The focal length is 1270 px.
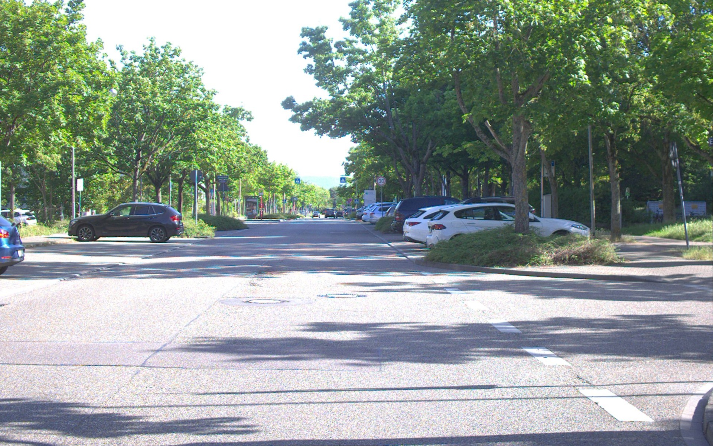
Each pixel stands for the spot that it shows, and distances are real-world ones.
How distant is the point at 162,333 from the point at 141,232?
3549 centimetres

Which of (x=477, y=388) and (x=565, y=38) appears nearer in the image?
(x=477, y=388)

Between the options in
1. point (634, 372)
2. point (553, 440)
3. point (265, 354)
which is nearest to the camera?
point (553, 440)

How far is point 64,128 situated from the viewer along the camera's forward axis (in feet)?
142

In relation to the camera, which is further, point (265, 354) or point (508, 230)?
point (508, 230)

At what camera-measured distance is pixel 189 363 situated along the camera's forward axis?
39.1 ft

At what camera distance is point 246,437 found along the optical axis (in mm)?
8307

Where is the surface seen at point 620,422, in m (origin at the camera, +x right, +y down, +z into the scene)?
(1.83, 1.39, 8.74)

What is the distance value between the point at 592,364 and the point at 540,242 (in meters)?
18.1

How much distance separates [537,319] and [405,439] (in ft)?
28.4

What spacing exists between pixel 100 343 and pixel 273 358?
2.37 metres

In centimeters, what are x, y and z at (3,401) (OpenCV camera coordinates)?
(-267, 138, 968)

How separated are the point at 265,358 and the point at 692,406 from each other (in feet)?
14.5

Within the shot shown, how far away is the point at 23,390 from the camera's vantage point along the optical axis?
10.3 m

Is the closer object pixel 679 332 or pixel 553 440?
pixel 553 440

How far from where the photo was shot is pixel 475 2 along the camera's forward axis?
27.8m

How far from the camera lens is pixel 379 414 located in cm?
900

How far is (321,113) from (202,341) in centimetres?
5374

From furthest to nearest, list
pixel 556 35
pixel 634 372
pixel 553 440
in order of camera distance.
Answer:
pixel 556 35
pixel 634 372
pixel 553 440

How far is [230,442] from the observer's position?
803 centimetres

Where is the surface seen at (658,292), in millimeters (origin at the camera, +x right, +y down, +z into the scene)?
(5277, 1274, 22015)

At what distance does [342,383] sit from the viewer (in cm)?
1059

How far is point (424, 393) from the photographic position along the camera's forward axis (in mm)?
10132
